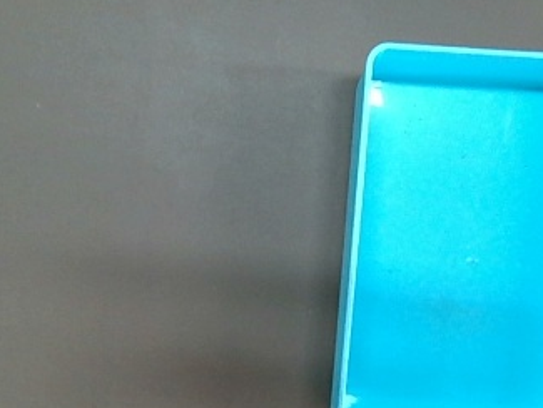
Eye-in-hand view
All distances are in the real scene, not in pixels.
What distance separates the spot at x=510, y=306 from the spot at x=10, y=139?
17.9in.
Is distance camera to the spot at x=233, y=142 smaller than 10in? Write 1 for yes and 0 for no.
0
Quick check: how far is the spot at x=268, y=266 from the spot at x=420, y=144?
6.5in.
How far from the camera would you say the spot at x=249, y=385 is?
22.4in.
